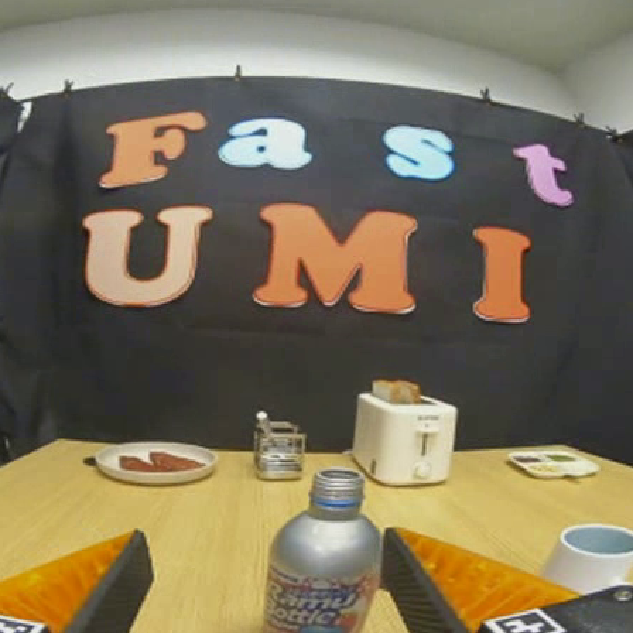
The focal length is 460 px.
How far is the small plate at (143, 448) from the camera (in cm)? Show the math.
True size: about 20.0 cm
Opposite edges: (96, 463), (215, 463)
Size in the image = 215 - 96 = 119 px
Depth = focal length * true size / size in the image = 460 * 20.0 / 119 = 77.3 cm
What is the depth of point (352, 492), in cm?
22.9
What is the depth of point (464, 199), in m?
0.821
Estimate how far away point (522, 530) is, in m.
0.463
